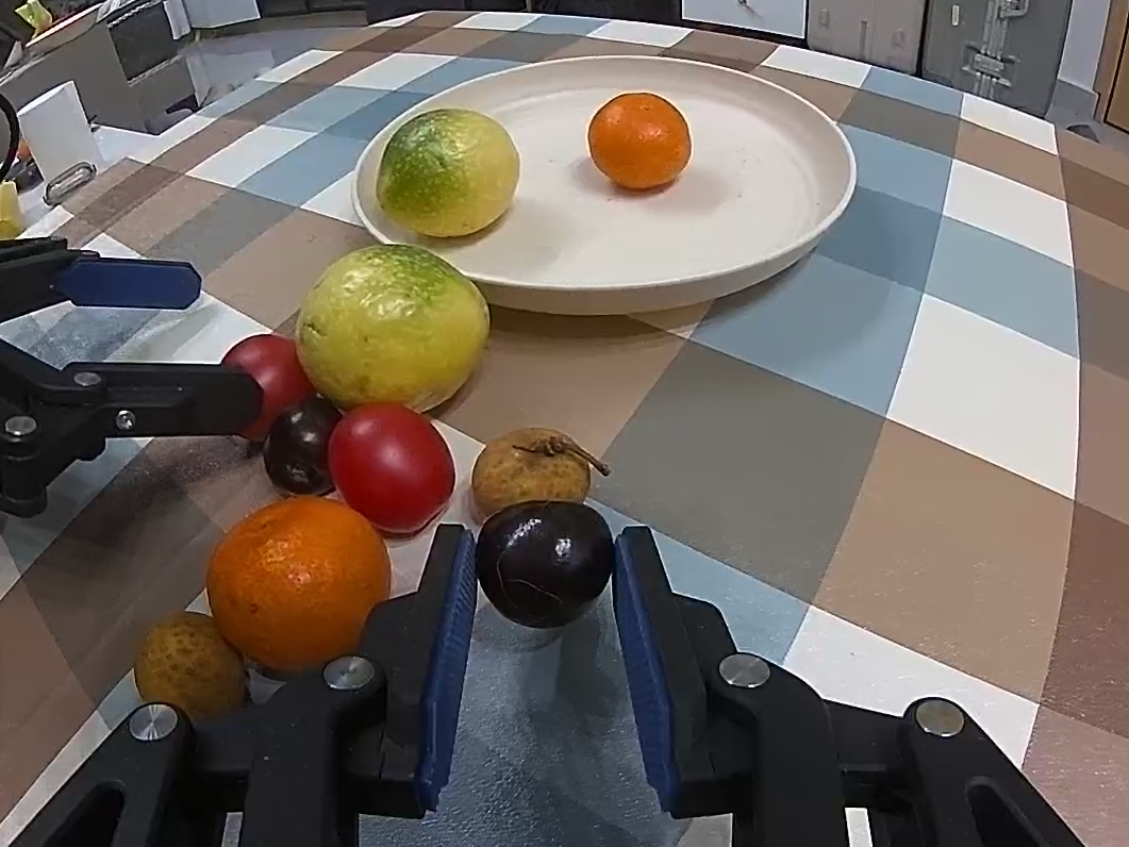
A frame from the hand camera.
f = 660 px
Prompt: Which would be the incorrect pick if the instruction was 'take the one on the right in this view', the big yellow-green citrus at (392, 327) or the orange at (640, 140)?
Response: The big yellow-green citrus

Prompt: For someone behind the camera facing the same way, is the cream plate at (746, 210) on their left-hand side?
Response: No

Prompt: Scanning the photo from top to bottom, which of the orange at (640, 140) or the dark plum would you reach first?
Response: The orange

Prompt: Does the dark plum sit sideways between the orange at (640, 140) and the image's left edge?
Response: Yes

Prompt: Should the photographer's focus distance for the dark plum be set nearer or farther compared with that for the orange at (640, 140)?
Response: Nearer

